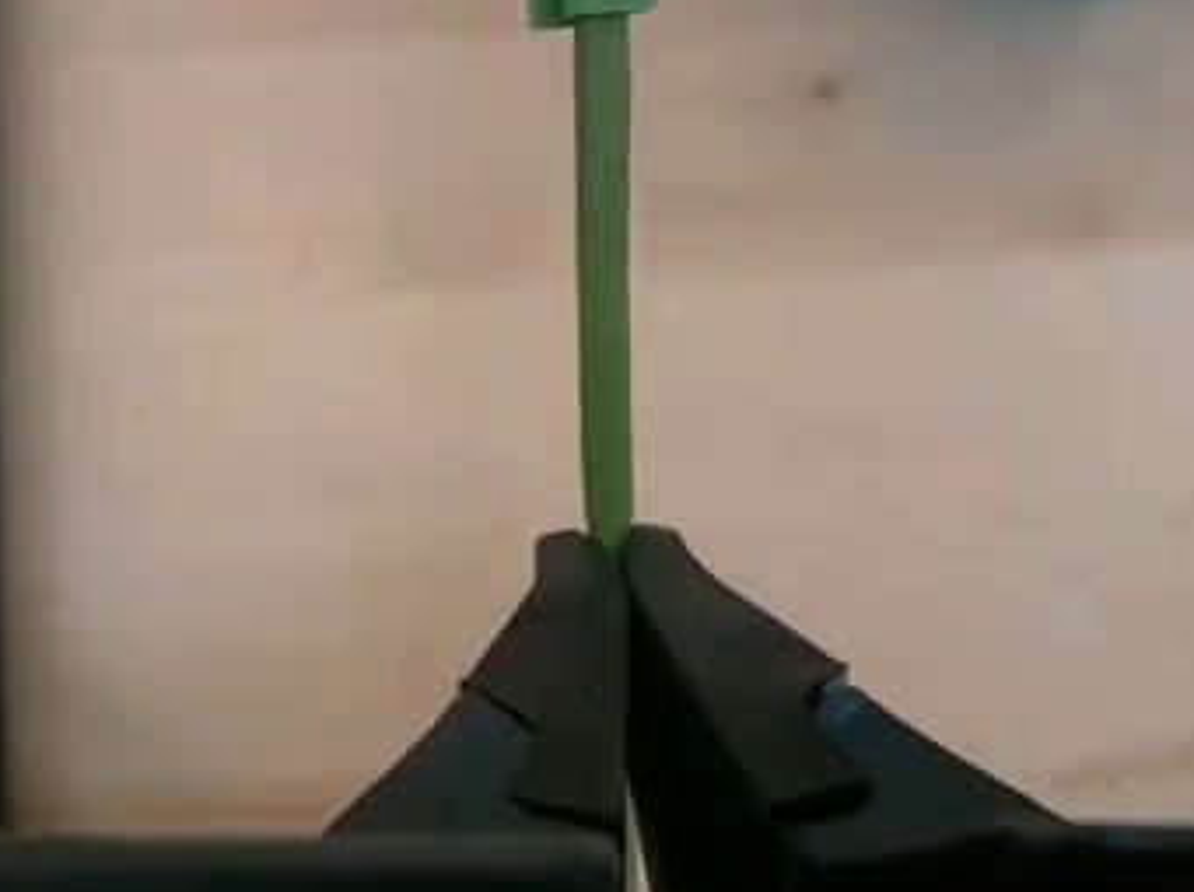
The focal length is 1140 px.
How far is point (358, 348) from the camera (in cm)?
19.5
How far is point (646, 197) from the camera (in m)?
0.20
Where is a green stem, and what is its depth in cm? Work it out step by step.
Pixel: (604, 29)
Edge pixels: (601, 19), (606, 544)
Size in pixels = sqrt((606 - 601)**2 + (544 - 19)**2) = 525 px
Real size ~ 4.3 cm
Depth = focal length * real size / size in pixels = 1140 * 4.3 / 525 = 9.3 cm
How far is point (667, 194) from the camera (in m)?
0.20
